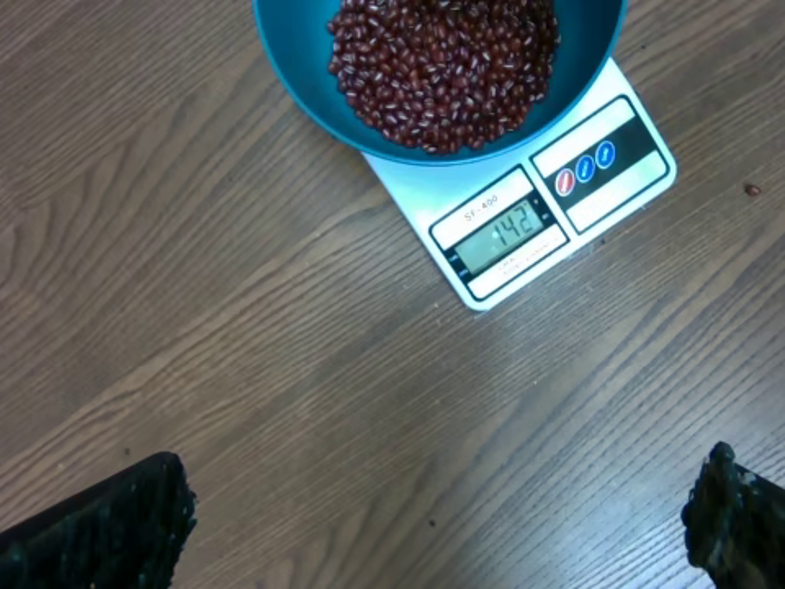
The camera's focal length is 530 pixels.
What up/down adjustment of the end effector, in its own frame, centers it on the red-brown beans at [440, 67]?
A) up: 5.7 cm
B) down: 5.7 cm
A)

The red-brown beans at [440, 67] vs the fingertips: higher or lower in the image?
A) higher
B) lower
A)

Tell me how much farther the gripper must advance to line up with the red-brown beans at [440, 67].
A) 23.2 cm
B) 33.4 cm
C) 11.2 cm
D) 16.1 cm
A)

